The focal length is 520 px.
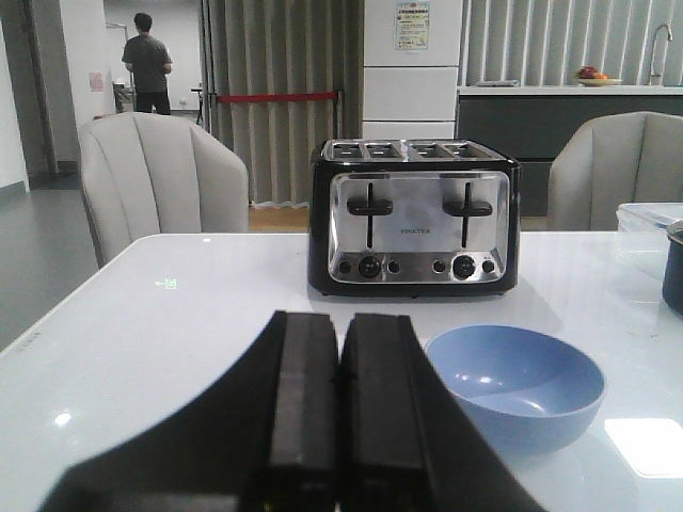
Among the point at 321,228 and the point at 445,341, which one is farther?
the point at 321,228

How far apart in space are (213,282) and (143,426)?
30.6 centimetres

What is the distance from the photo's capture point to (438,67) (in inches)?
127.89

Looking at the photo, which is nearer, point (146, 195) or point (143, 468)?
point (143, 468)

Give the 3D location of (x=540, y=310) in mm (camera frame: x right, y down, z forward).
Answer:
(236, 94, 626)

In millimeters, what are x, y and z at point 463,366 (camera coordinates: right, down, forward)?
(106, 118, 460)

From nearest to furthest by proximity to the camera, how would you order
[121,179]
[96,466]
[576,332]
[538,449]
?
[96,466]
[538,449]
[576,332]
[121,179]

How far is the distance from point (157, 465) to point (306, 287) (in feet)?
2.079

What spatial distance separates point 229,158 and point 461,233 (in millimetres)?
1141

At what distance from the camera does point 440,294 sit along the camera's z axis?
0.645 m

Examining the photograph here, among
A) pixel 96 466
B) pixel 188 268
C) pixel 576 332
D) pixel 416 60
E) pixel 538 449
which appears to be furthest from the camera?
pixel 416 60

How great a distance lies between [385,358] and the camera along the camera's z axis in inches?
3.82

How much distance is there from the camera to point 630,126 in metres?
1.642

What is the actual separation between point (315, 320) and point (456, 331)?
369mm

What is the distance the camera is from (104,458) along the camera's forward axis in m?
0.066

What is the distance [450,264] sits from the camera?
637 millimetres

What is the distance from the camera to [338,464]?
0.244 feet

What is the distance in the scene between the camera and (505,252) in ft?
2.092

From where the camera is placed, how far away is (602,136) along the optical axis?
5.425 ft

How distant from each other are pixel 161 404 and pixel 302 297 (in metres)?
0.249

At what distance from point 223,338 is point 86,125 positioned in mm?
1132

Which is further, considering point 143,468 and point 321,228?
point 321,228

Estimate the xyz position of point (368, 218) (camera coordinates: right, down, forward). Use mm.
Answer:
(31, -17, 620)
